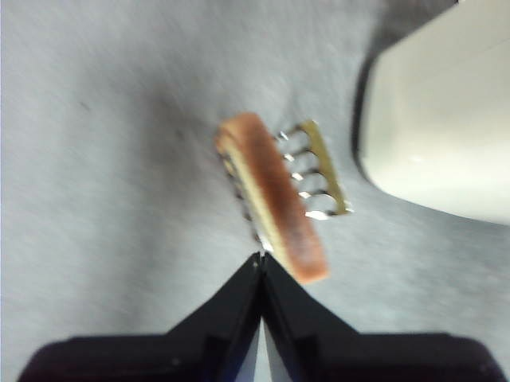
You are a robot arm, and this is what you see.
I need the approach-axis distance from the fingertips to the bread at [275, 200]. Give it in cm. approx. 8.4 cm
